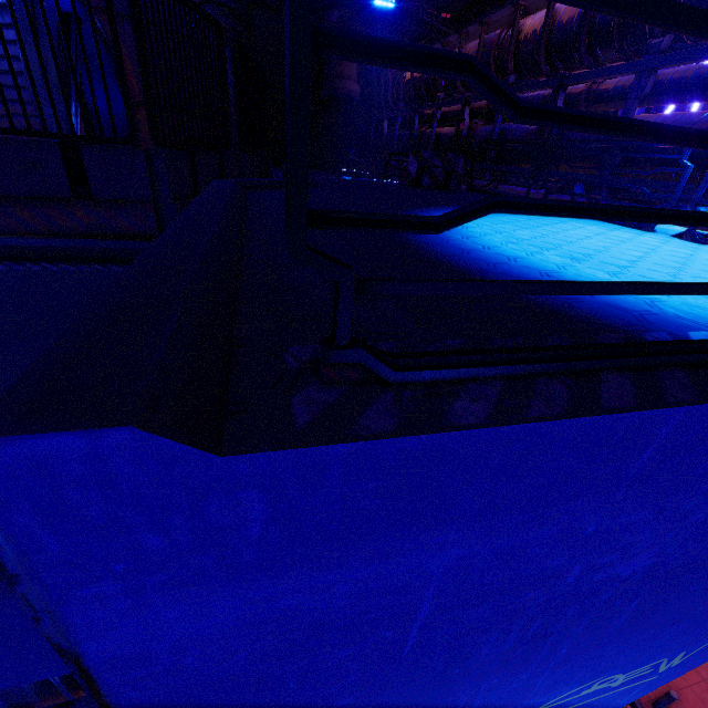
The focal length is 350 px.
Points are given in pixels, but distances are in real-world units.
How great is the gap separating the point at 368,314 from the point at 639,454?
124 centimetres

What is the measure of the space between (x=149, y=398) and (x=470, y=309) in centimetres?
159

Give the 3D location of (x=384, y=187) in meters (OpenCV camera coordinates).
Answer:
(0.73, -4.02, 8.54)

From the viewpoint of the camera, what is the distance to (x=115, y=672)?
4.12 ft

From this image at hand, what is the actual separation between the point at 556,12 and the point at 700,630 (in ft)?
45.1

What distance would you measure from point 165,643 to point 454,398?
132cm

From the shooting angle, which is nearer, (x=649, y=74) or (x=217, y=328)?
(x=217, y=328)

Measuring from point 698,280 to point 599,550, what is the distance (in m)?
2.68

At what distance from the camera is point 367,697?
79.5 inches

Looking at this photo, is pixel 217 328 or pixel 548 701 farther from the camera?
pixel 548 701

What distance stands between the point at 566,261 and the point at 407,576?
9.89ft

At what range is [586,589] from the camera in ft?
6.53

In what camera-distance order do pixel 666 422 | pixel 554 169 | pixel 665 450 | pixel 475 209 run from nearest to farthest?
pixel 475 209 → pixel 666 422 → pixel 665 450 → pixel 554 169

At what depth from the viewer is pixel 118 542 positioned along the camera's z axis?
3.09 ft

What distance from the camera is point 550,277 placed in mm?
2674

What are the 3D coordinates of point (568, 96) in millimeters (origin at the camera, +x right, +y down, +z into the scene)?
(6245, -7504, 10328)

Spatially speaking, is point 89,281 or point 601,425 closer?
point 601,425

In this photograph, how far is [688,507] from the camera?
5.74ft

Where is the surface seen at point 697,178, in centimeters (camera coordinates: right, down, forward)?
(678, -346, 699)

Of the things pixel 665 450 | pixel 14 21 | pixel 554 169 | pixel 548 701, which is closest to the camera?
pixel 665 450

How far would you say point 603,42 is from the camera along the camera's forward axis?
28.3 ft

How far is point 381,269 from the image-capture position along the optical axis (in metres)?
2.44

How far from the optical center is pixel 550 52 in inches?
396
